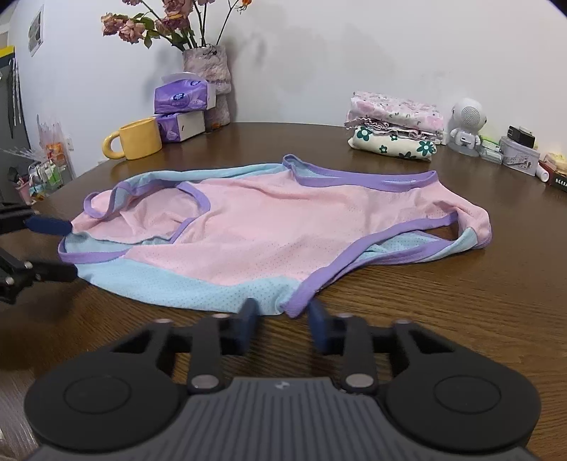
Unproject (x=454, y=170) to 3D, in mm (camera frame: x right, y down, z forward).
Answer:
(307, -120, 391)

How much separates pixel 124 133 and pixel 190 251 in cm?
45.7

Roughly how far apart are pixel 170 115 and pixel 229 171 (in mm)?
343

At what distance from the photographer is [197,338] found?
7.6 cm

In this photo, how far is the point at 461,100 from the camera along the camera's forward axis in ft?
1.47

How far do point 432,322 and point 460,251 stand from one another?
0.09m

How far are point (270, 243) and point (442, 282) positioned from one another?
5.82 inches

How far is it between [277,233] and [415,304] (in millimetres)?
129

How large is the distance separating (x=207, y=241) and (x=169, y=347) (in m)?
0.15

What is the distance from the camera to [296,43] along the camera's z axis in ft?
1.84

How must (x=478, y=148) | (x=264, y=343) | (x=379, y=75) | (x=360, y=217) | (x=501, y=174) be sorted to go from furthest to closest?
(x=379, y=75)
(x=478, y=148)
(x=501, y=174)
(x=360, y=217)
(x=264, y=343)

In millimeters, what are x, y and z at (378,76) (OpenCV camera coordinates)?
(237, -400, 538)

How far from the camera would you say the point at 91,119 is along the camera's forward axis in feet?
3.40

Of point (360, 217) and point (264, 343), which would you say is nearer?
point (264, 343)

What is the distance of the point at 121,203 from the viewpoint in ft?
0.95

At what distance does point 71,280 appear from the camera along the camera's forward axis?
0.18m

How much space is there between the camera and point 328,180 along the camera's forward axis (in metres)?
0.31

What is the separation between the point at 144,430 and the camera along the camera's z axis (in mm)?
35

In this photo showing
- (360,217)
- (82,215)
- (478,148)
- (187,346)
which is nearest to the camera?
(187,346)

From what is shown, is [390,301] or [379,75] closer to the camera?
[390,301]

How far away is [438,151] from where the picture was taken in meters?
0.47

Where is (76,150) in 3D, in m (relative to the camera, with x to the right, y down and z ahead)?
(-1.319, -0.558, 1.242)

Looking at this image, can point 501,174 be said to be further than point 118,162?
No
